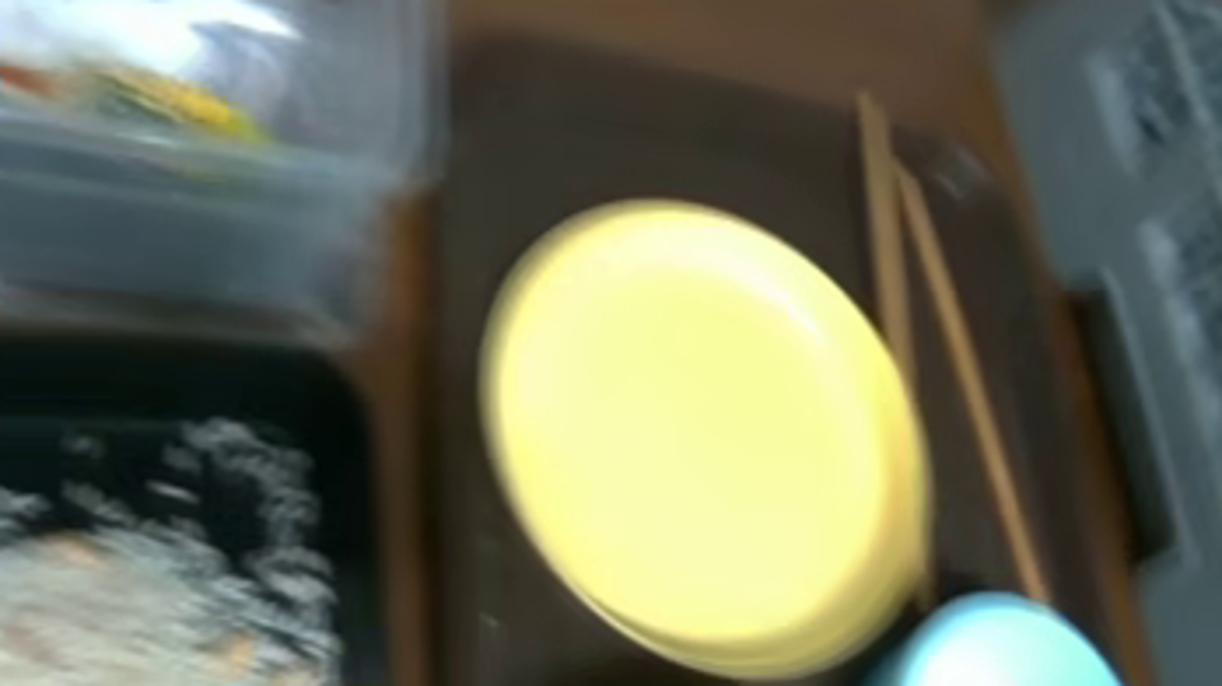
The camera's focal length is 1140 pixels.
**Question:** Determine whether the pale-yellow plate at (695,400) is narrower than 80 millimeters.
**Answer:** no

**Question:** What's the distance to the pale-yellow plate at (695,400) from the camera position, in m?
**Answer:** 0.447 meters

